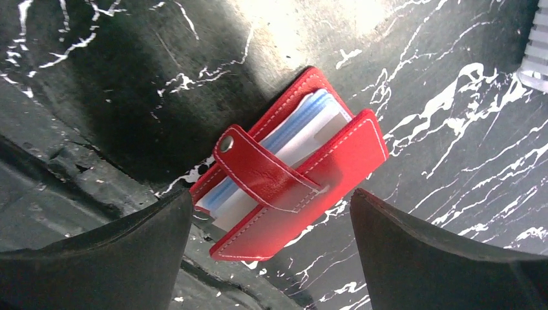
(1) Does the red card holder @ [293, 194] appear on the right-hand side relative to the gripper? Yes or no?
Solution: yes
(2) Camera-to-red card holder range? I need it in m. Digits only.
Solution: 0.133
